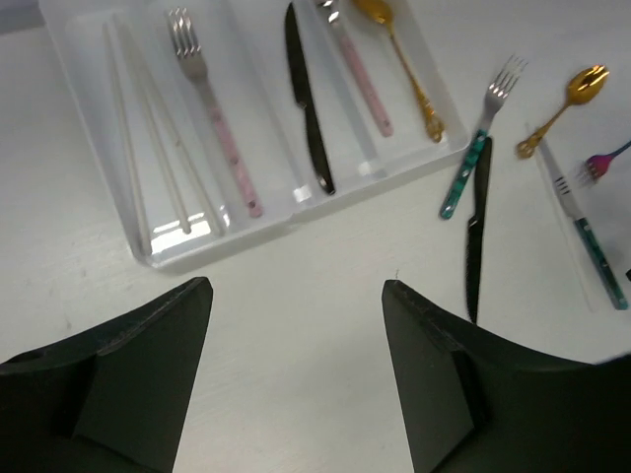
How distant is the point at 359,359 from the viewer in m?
0.382

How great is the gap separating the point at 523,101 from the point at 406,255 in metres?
0.245

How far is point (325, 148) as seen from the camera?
1.311 ft

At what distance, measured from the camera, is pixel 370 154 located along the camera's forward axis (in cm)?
40.8

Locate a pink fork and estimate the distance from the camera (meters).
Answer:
[603, 161], 0.463 meters

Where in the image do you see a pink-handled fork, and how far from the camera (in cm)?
(212, 109), 37.8 cm

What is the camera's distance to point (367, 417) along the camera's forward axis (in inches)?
14.79

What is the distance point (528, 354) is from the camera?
7.7 centimetres

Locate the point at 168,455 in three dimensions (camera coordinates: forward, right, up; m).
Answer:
(0.107, -0.040, -0.060)

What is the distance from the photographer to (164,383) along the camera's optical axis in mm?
104

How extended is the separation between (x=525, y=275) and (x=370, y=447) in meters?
0.250

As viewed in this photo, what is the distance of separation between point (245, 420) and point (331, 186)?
0.238 metres

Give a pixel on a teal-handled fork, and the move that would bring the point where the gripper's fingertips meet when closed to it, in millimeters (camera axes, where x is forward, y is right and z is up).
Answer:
(472, 163), offset (274, 183, 105)

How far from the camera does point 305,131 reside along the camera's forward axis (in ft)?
1.302

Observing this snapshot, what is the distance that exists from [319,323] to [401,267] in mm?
104

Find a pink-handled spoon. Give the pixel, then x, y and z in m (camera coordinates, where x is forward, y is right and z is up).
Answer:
(363, 74), at (0.412, 0.056, 0.181)

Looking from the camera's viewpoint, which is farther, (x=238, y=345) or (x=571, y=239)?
(x=571, y=239)

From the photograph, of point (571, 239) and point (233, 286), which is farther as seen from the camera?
point (571, 239)

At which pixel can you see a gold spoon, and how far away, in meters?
(406,64), 0.421 meters

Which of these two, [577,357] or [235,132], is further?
[577,357]

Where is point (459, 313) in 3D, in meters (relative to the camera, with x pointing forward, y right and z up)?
(0.408, 0.157, -0.076)

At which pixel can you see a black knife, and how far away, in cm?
(308,99), 39.8 cm

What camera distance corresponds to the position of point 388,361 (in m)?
0.387
